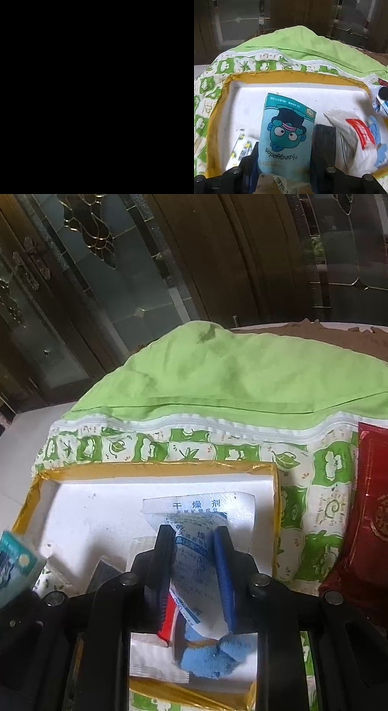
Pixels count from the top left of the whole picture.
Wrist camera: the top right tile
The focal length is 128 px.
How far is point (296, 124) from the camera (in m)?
0.106
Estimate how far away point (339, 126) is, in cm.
18.2
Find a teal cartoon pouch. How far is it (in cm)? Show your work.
Location: (286, 138)
Endpoints: (260, 136), (311, 141)
Apparent size = sqrt((311 - 260)^2 + (141 - 136)^2) = 51 px
Actual size: about 4.2 cm
Distance = focal length * actual size / apparent size = 128 * 4.2 / 51 = 10.5 cm
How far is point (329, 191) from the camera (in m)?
0.063
